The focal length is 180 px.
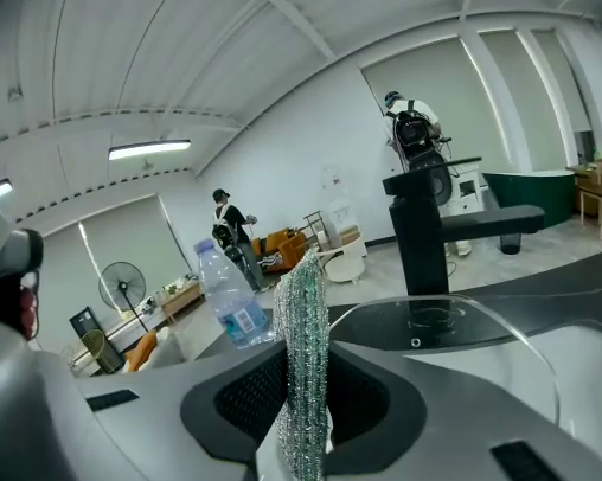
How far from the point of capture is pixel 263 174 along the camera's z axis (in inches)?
121.41

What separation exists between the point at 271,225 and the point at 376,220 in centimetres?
187.1

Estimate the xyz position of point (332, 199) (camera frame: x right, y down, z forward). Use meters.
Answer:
(0.421, -0.556, 2.373)

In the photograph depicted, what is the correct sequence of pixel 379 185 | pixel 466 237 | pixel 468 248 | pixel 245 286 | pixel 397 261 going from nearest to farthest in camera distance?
pixel 466 237 < pixel 245 286 < pixel 468 248 < pixel 397 261 < pixel 379 185

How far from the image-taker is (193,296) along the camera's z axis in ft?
10.24

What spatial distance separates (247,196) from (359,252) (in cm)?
244.6

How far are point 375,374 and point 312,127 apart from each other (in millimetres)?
2975

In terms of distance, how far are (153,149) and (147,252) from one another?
2.12 m

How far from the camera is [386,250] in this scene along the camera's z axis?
7.378ft

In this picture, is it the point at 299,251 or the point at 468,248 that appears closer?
the point at 468,248

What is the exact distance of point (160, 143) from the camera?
1.88 meters

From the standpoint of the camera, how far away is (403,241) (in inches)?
6.77

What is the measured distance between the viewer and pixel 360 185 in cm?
242.5

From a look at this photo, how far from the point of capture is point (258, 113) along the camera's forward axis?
8.491 feet

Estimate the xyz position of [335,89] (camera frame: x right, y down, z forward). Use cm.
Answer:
(47.3, -215.6, 211.7)

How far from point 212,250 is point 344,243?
169.3cm

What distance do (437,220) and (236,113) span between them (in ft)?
11.34

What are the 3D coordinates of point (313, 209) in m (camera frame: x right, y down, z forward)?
(0.199, -0.512, 2.884)

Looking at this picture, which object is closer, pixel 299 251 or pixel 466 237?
pixel 466 237

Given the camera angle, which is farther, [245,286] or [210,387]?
[245,286]

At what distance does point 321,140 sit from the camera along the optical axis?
2.46 meters

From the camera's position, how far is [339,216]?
7.650 feet

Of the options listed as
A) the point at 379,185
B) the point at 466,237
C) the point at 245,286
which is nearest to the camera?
the point at 466,237
